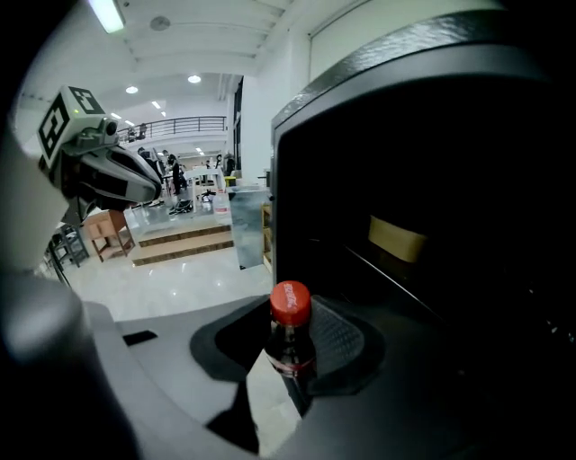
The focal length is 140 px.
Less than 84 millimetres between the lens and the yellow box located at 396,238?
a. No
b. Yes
a.
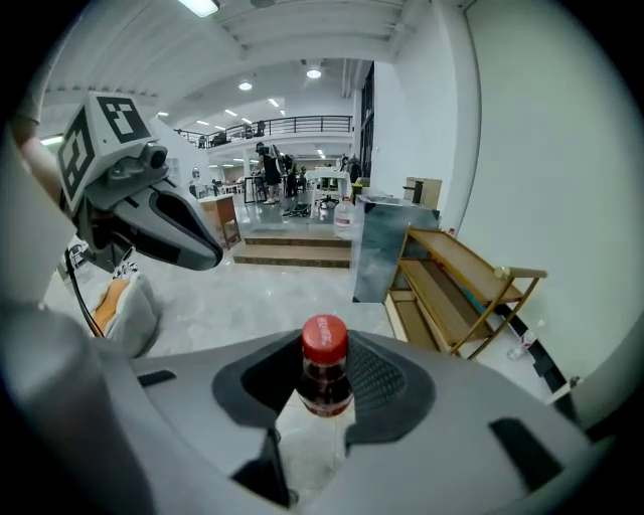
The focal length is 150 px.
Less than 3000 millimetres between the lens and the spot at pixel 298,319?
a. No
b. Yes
b.
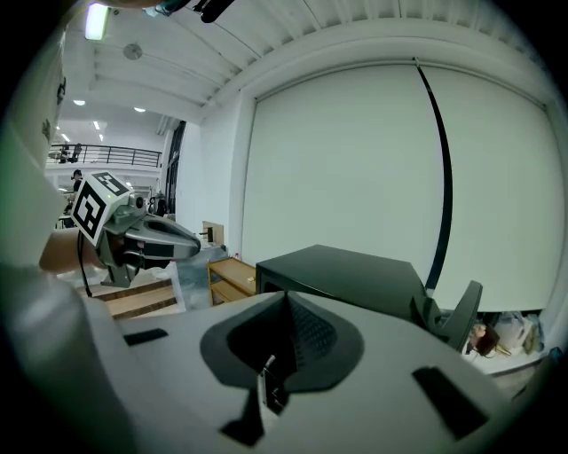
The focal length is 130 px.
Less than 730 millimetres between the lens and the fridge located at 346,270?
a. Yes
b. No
a.
